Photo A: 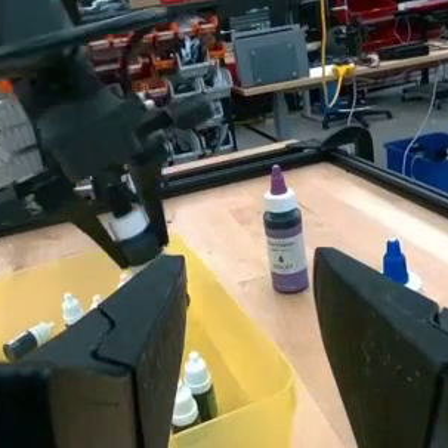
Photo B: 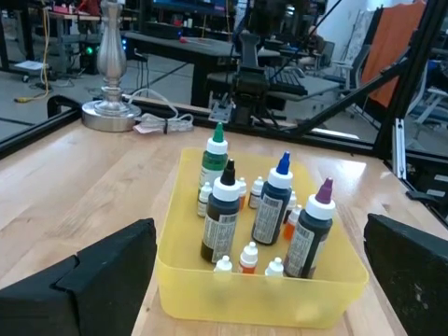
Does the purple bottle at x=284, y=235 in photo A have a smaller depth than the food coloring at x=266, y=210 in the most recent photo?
Nope
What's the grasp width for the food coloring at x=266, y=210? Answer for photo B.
Around 1.4 inches
